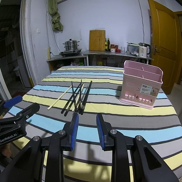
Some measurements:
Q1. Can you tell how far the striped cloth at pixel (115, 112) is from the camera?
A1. 26.9 centimeters.

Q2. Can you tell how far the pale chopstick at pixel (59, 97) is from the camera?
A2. 34.9 centimeters.

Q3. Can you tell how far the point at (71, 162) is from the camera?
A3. 14.0 centimeters.

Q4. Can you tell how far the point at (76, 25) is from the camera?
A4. 136.3 centimeters.

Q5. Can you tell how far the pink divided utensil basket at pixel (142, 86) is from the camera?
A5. 24.8 centimeters.

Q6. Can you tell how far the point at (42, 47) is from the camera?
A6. 115.8 centimeters.

